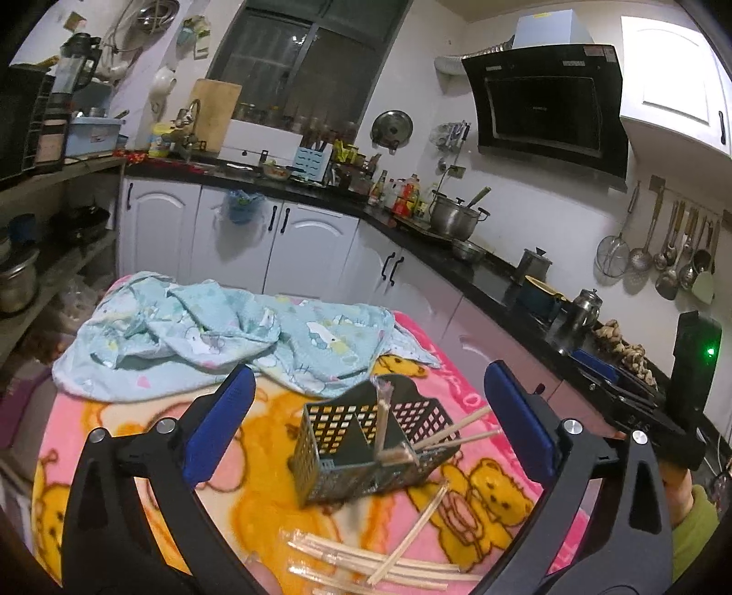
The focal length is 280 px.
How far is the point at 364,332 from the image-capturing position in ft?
2.00

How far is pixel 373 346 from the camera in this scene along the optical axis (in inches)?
22.99

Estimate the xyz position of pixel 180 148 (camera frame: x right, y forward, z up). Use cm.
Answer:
(-107.2, 121.8, 82.4)

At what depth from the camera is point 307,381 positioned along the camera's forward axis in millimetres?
433

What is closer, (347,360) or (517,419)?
(517,419)

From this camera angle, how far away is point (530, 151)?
41.26 inches

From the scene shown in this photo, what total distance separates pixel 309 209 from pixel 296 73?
112.3 cm

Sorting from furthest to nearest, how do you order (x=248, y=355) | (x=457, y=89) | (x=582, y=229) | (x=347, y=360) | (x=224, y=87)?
1. (x=457, y=89)
2. (x=224, y=87)
3. (x=582, y=229)
4. (x=347, y=360)
5. (x=248, y=355)

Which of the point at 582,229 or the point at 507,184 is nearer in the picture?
the point at 582,229

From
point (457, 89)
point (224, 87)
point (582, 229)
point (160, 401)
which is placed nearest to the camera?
point (160, 401)

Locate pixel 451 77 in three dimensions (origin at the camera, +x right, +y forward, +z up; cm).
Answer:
(68.1, 168.9, 169.7)

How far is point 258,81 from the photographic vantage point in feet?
4.68

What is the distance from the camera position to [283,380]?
1.378 feet

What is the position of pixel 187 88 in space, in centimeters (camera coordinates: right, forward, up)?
(-110.4, 113.8, 126.1)

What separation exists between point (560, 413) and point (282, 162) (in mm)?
1860

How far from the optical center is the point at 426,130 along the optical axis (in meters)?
1.85

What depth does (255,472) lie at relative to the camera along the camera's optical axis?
0.27 m

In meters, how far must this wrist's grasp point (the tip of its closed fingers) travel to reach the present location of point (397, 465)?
0.20

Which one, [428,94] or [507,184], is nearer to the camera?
[507,184]

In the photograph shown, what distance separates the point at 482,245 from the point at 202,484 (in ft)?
4.96

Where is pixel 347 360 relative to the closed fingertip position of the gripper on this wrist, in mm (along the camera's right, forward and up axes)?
(-33, 381, -93)

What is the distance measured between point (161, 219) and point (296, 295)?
2.756 feet

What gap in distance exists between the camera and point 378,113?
1695 millimetres

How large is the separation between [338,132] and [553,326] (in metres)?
1.74

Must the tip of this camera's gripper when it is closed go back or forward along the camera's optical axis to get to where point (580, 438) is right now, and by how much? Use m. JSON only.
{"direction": "back", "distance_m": 0.074}

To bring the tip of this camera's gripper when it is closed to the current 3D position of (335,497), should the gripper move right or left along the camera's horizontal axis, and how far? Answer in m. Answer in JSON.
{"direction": "left", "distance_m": 0.036}

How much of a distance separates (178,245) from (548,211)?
1.75 metres
